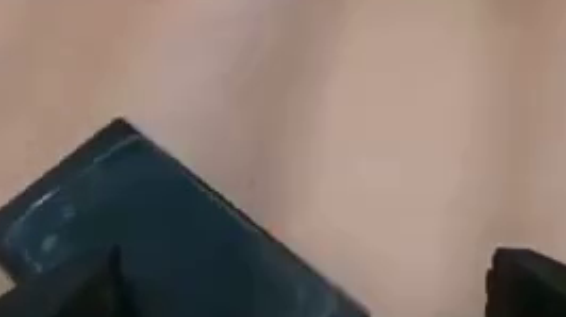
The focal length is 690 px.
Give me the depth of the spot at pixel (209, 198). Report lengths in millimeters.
I'd estimate 109 millimeters.
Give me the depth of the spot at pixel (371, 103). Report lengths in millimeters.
I'd estimate 137 millimeters.
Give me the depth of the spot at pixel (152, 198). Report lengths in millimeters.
I'd estimate 108 millimeters.
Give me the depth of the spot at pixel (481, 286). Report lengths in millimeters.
I'd estimate 117 millimeters.
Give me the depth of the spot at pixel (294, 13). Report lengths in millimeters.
I'd estimate 149 millimeters.
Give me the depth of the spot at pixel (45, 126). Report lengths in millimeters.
I'd estimate 131 millimeters.
